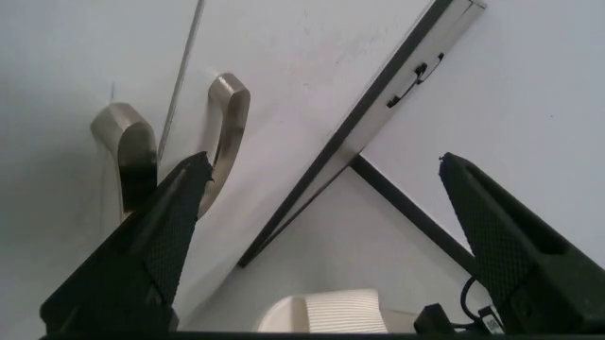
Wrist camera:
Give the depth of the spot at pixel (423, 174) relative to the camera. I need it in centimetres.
106.7 cm
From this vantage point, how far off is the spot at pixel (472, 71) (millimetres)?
888 mm
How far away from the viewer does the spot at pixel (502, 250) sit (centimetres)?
8.9 cm
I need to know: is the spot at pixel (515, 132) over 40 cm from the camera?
yes
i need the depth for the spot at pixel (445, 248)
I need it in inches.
42.7 in
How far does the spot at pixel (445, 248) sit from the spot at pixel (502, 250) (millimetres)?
1125 mm
